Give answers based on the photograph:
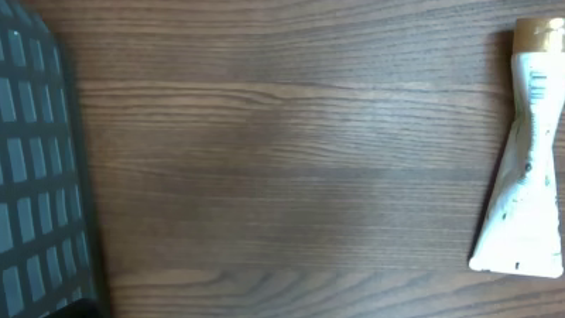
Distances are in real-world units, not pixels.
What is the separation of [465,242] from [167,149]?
27.1 cm

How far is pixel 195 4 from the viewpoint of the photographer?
1.307 ft

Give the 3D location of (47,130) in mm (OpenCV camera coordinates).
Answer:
(-163, -20, 342)

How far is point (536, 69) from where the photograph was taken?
0.32 metres

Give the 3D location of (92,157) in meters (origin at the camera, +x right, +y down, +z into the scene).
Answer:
(-0.162, -0.001, 0.417)

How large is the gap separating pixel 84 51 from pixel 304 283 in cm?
27.4

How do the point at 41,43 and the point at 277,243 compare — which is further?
the point at 277,243

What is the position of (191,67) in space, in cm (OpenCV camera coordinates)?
(-7.6, -7.8, 40.2)

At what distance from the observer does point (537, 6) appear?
0.36 meters

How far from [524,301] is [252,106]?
0.965 feet

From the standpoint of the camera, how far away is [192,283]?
0.41 metres

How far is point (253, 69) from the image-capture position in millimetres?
396

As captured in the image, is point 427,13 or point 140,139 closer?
point 427,13

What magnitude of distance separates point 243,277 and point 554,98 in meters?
0.29

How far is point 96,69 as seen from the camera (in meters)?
0.41

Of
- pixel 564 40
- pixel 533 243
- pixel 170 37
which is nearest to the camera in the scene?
pixel 564 40

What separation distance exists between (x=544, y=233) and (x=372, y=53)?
0.20m

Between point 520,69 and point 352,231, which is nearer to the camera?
point 520,69

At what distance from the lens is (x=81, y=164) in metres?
0.40

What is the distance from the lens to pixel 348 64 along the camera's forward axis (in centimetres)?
38.6

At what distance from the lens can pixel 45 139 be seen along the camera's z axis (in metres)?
0.34

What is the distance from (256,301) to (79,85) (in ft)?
0.79

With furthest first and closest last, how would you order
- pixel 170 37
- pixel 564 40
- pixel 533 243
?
pixel 170 37
pixel 533 243
pixel 564 40
